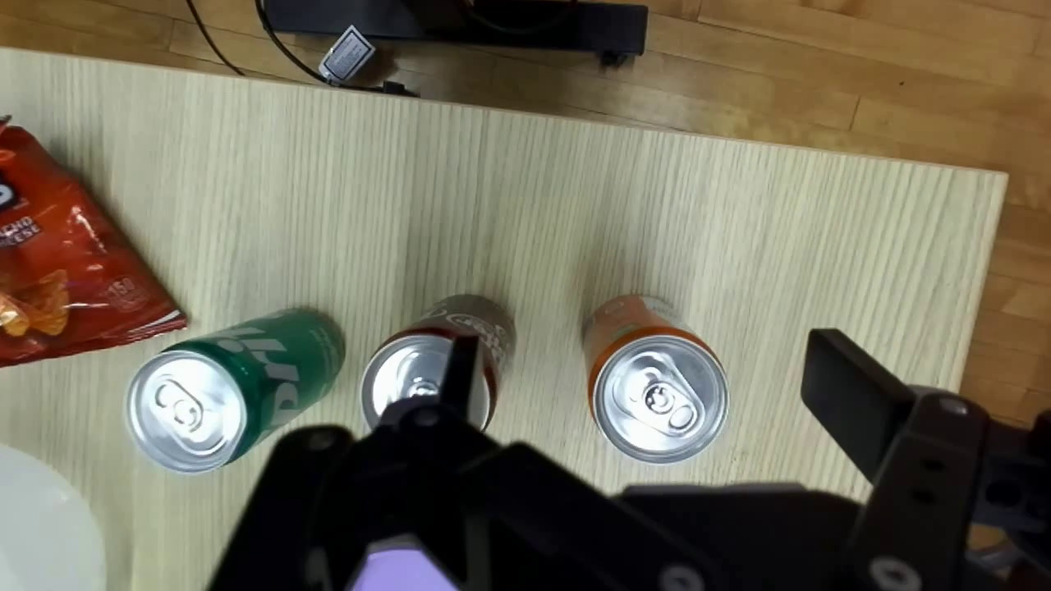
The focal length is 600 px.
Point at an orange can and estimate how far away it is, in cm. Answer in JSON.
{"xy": [658, 392], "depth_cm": 23.5}
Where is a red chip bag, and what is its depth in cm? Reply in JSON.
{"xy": [85, 302], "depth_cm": 32.5}
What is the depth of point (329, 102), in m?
0.337
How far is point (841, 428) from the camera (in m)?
0.144
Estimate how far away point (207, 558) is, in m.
0.378
